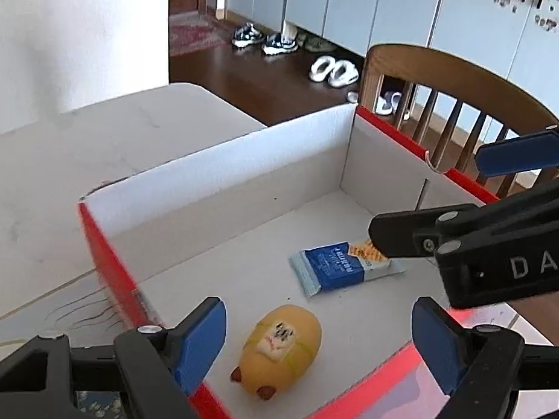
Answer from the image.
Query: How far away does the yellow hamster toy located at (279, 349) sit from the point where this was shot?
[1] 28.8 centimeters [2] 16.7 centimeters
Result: [1]
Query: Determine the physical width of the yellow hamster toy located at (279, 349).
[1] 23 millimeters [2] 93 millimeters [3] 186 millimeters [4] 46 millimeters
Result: [4]
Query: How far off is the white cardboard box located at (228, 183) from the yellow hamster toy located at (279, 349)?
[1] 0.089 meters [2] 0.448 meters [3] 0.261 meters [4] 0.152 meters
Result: [4]
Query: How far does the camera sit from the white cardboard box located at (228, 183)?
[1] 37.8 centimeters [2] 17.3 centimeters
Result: [1]
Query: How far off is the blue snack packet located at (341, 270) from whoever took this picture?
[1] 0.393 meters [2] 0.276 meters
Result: [1]
